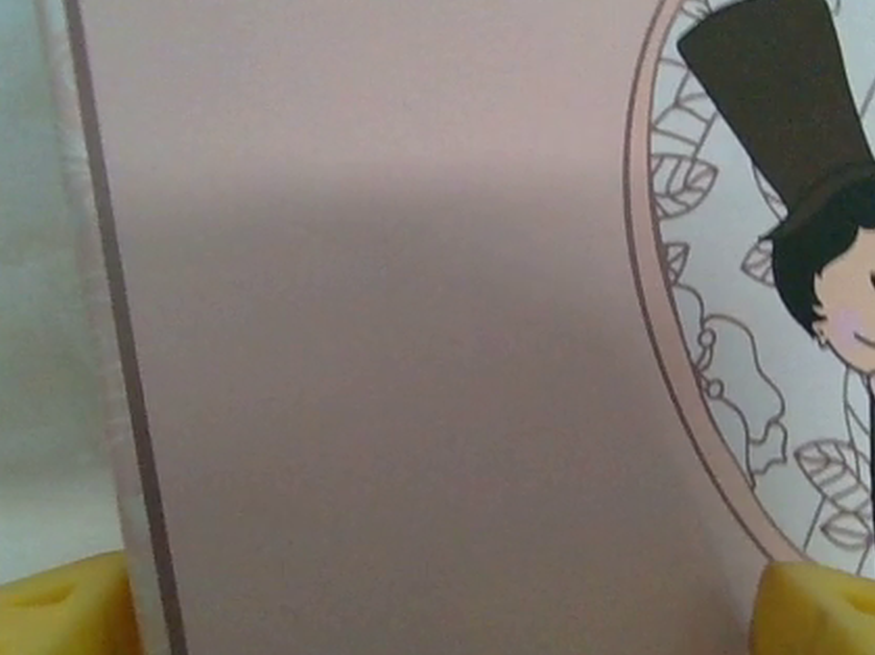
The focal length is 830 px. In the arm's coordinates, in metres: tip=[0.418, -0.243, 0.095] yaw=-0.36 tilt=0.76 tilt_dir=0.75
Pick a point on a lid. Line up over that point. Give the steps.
Lid: at (389, 211)
Where the gripper would land: (463, 600)
Gap right in the picture ≈ -0.014 m
Gap up in the picture ≈ 0.042 m
Picture right, in the arm's axes = (cos(yaw), sin(yaw)) = (cos(-0.36), sin(-0.36)) = (0.936, -0.352)
Picture up, in the arm's axes = (-sin(yaw), cos(yaw)) = (0.352, 0.936)
Move = gap right × picture right + gap up × picture up = -0.014 × (0.936, -0.352) + 0.042 × (0.352, 0.936) = (0.002, 0.044) m
Goal = tip + move = (0.418, -0.243) + (0.002, 0.044) = (0.420, -0.199) m
Distance to move = √(0.002² + 0.044²) = 0.044 m
Lined up already (within 0.02 m)? 0.044 ≥ 0.02, so no
